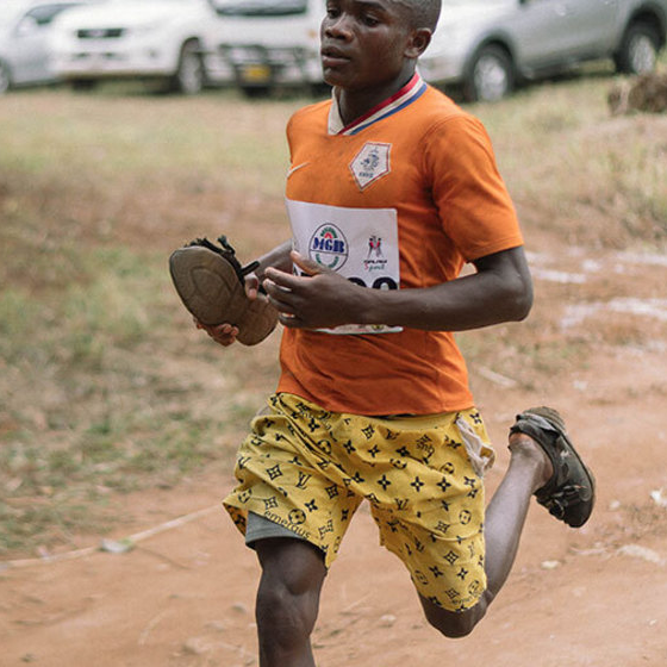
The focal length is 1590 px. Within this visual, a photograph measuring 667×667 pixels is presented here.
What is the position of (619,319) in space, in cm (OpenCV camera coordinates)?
(107, -5, 603)

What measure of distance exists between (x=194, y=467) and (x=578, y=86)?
207 cm

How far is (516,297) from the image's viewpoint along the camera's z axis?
2565mm

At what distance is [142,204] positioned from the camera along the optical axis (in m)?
7.94

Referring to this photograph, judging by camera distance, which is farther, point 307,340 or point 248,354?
point 248,354

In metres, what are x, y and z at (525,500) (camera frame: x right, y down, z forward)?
(0.37, 0.32, 3.06)

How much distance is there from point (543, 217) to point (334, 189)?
12.6ft

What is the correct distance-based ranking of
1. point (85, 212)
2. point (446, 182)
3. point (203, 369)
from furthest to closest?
point (85, 212) → point (203, 369) → point (446, 182)

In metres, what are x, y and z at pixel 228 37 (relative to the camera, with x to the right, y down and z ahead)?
(-0.48, -1.35, 7.21)

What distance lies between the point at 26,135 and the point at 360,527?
15.7 ft

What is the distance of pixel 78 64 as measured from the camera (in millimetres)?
8313

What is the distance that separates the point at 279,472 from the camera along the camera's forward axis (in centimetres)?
270

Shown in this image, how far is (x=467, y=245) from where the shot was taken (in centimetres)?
259

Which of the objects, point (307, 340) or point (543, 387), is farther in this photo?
point (543, 387)

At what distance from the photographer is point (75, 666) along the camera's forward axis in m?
4.46

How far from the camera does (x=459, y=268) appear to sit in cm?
279

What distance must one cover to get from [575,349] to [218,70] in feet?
7.58

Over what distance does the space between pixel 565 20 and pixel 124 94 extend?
2.71 metres

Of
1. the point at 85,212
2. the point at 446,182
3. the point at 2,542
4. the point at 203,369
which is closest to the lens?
the point at 446,182

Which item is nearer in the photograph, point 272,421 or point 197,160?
point 272,421

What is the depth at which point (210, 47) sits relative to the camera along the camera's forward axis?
287 inches

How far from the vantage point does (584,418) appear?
17.2ft

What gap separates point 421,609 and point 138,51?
4213 millimetres
